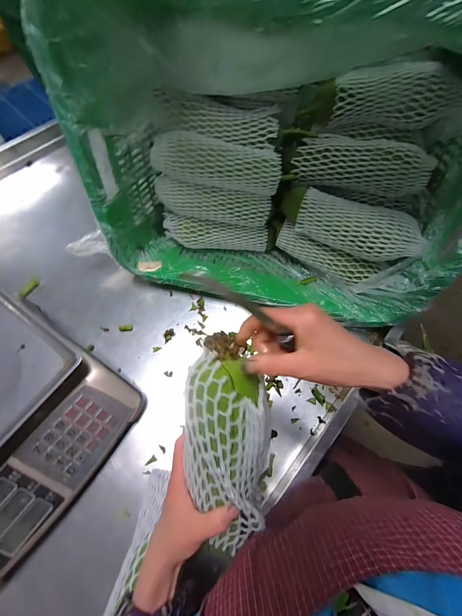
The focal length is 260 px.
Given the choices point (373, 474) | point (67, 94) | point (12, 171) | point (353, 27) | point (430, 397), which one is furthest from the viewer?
point (12, 171)

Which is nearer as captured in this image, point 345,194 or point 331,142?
point 331,142

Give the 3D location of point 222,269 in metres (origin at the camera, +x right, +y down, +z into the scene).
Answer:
(-0.018, -0.085, 0.570)

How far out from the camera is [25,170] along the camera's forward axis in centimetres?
72.2

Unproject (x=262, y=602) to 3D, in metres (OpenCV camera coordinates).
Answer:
(0.024, 0.227, 0.199)

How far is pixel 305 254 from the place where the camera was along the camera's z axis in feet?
1.78

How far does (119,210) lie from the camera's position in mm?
476

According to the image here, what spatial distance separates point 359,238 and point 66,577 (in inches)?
27.68

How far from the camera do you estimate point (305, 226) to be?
49.0 centimetres

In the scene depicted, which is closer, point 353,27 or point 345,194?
point 353,27

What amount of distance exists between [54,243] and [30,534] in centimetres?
55.9

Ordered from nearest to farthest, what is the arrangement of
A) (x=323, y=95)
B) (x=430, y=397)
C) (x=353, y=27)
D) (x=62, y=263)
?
(x=430, y=397), (x=353, y=27), (x=323, y=95), (x=62, y=263)

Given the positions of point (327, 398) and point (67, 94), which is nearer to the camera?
point (67, 94)

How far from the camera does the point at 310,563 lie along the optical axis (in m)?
0.20

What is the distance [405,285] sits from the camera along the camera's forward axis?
1.499 ft

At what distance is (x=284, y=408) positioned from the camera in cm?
48.3

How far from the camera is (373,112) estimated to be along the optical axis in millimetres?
440

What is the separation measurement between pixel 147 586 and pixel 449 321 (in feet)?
4.80

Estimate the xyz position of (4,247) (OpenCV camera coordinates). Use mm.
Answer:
(-560, -150, 636)

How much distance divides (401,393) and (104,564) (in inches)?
19.82

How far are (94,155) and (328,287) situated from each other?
1.596 ft

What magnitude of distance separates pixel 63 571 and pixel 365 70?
35.89 inches

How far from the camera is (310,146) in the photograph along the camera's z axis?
0.48 metres
